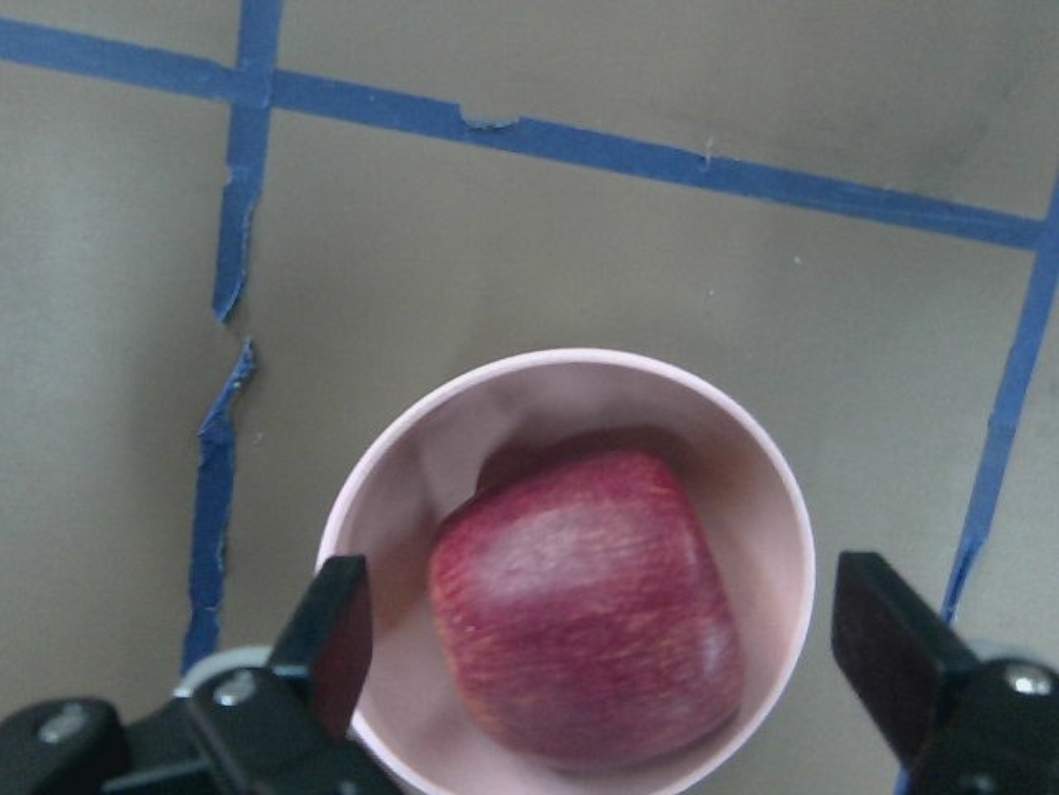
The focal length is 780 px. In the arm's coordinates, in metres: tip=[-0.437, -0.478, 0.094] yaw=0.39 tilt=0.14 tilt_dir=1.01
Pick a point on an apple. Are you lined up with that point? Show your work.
Apple: at (586, 628)
Where the gripper would land: (584, 551)
Error right in the image ≈ 0.000 m
Error up in the image ≈ -0.017 m
Image right, in the arm's axes = (cos(yaw), sin(yaw)) = (cos(0.39), sin(0.39)) = (0.925, 0.380)
Image up, in the arm's axes = (-sin(yaw), cos(yaw)) = (-0.380, 0.925)
Move = error right × image right + error up × image up = 0.000 × (0.925, 0.380) + (-0.017) × (-0.380, 0.925) = (0.006, -0.016) m
Goal = tip + move = (-0.437, -0.478) + (0.006, -0.016) = (-0.431, -0.494) m
Distance to move = √(0.006² + (-0.016)²) = 0.017 m
Lined up (within 0.02 m)? 0.017 < 0.02, so yes
